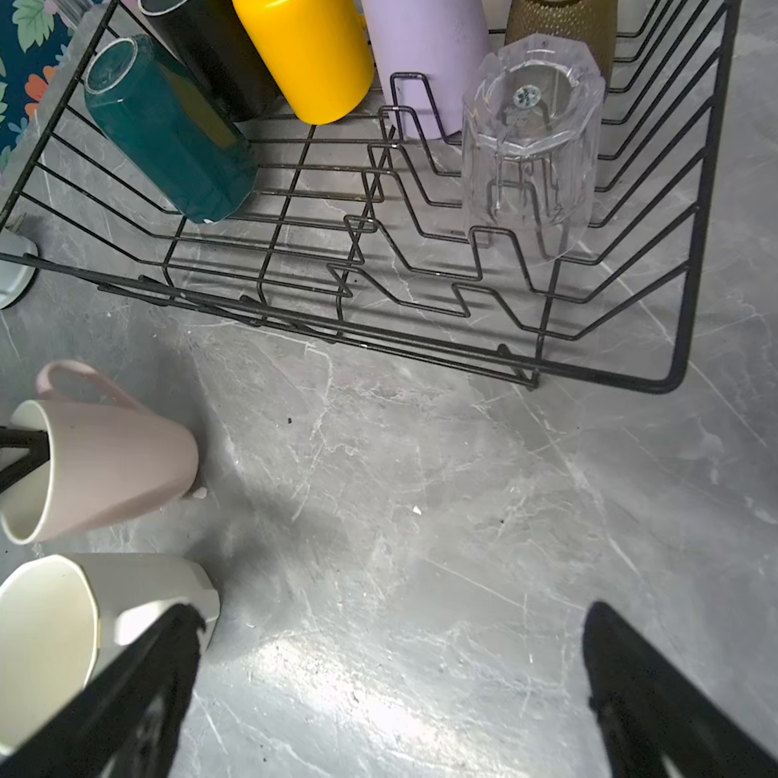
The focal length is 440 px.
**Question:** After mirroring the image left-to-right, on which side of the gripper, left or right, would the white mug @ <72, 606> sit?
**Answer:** right

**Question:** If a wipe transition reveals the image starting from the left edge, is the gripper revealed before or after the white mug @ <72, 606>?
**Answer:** after

